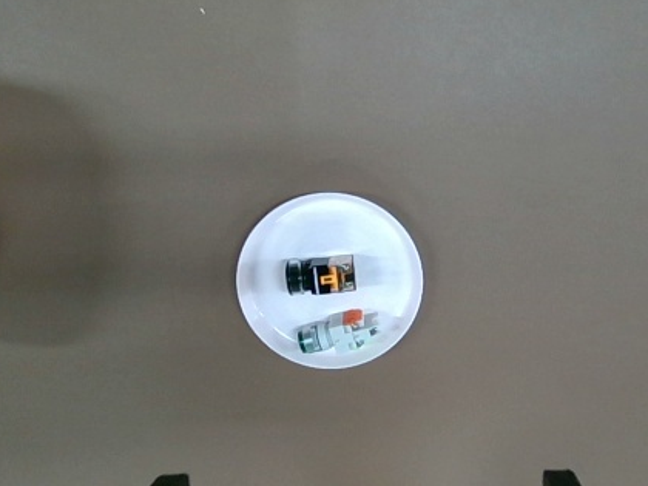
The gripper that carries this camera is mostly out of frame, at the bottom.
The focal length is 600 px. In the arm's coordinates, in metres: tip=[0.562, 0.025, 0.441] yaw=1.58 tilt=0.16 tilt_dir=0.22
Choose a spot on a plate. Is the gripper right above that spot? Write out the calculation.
Plate: pixel (358, 224)
Going straight down, the gripper lands at: (374, 205)
Error right in the image ~ -0.016 m
Error up in the image ~ -0.019 m
Image right, in the arm's axes = (cos(yaw), sin(yaw)) = (cos(1.58), sin(1.58)) = (-0.009, 1.000)
Image up, in the arm's axes = (-sin(yaw), cos(yaw)) = (-1.000, -0.009)
Move = error right * image right + error up * image up = -0.016 * (-0.009, 1.000) + (-0.019) * (-1.000, -0.009) = (0.019, -0.016) m
Goal = tip + move = (0.562, 0.025) + (0.019, -0.016) = (0.581, 0.009) m
Length of the move = sqrt(0.019**2 + (-0.016)**2) = 0.025 m
Lined up (within 0.02 m)? 0.025 >= 0.02, so no
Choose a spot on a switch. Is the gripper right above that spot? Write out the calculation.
Switch: pixel (321, 272)
Going straight down, the gripper lands at: (374, 205)
Error right in the image ~ -0.053 m
Error up in the image ~ -0.059 m
Image right, in the arm's axes = (cos(yaw), sin(yaw)) = (cos(1.58), sin(1.58)) = (-0.009, 1.000)
Image up, in the arm's axes = (-sin(yaw), cos(yaw)) = (-1.000, -0.009)
Move = error right * image right + error up * image up = -0.053 * (-0.009, 1.000) + (-0.059) * (-1.000, -0.009) = (0.059, -0.052) m
Goal = tip + move = (0.562, 0.025) + (0.059, -0.052) = (0.621, -0.027) m
Length of the move = sqrt(0.059**2 + (-0.052)**2) = 0.079 m
Lined up (within 0.02 m)? 0.079 >= 0.02, so no
